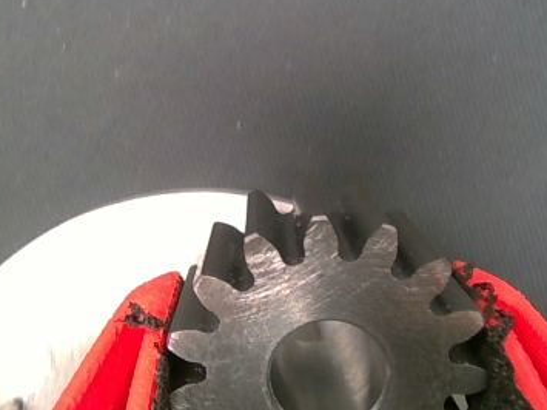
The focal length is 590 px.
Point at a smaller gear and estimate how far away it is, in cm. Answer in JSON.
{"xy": [227, 341], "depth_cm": 7.4}
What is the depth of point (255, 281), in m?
0.074
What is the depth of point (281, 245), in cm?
7.8
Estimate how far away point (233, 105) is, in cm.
13.0
